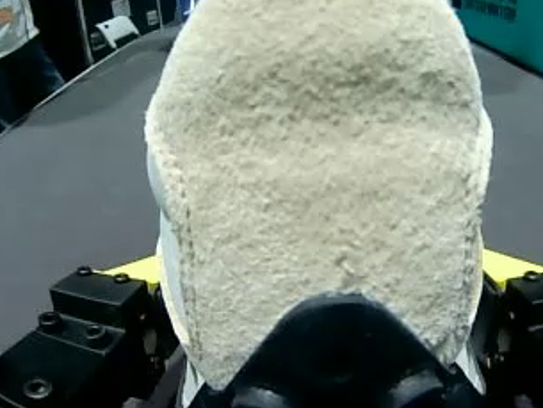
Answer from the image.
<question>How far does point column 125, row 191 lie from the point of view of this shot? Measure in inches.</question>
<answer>9.3 inches</answer>
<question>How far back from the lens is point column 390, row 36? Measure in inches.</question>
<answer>2.2 inches</answer>
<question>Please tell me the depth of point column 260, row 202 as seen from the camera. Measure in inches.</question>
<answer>2.5 inches</answer>
